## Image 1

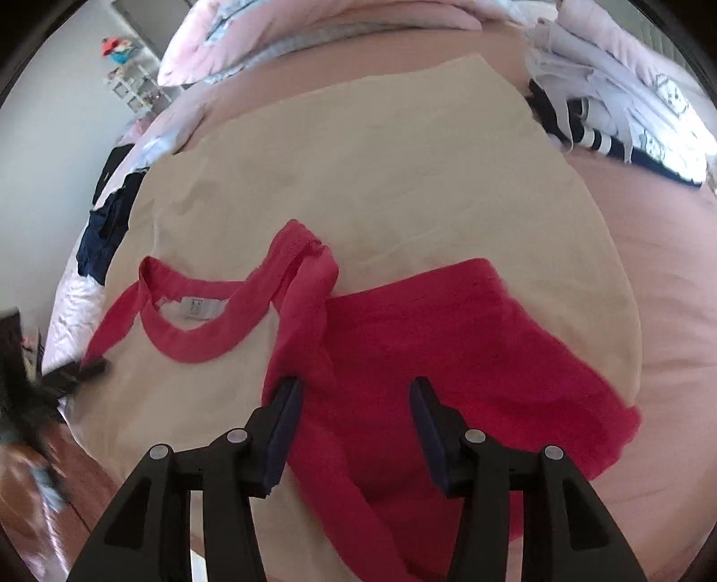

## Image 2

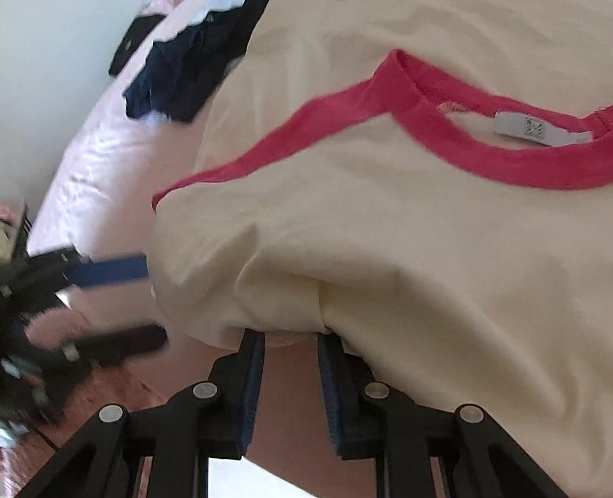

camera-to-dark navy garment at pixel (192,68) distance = 32.6 cm
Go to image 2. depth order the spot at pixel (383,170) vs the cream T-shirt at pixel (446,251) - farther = the spot at pixel (383,170)
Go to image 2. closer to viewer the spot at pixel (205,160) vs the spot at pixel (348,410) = the spot at pixel (348,410)
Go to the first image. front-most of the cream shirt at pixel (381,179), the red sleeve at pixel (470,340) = the red sleeve
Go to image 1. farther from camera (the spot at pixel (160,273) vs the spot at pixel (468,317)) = the spot at pixel (160,273)
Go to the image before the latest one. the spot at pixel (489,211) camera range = 14.3 cm
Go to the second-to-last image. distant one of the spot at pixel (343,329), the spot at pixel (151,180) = the spot at pixel (151,180)
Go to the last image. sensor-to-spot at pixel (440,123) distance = 15.0 cm
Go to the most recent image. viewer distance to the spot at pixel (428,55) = 17.3 cm
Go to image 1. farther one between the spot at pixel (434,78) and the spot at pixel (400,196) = the spot at pixel (434,78)
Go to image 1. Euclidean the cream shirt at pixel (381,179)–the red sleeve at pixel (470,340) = 12.6 cm
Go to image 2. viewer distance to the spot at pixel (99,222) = 33.8 cm
